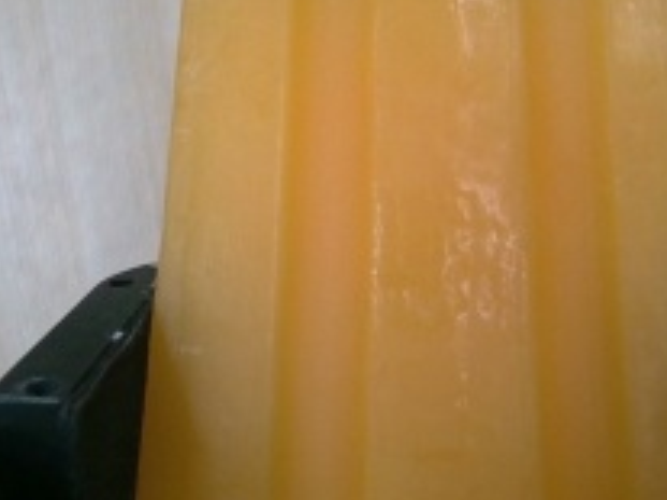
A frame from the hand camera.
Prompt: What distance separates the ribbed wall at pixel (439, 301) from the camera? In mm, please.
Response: 80 millimetres

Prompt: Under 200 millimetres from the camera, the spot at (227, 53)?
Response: yes

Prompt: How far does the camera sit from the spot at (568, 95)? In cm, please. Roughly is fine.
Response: 9 centimetres

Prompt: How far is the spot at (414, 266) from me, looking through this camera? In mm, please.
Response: 81 millimetres

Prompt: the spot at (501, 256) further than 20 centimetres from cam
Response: no

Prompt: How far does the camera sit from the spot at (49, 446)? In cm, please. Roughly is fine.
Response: 6 centimetres

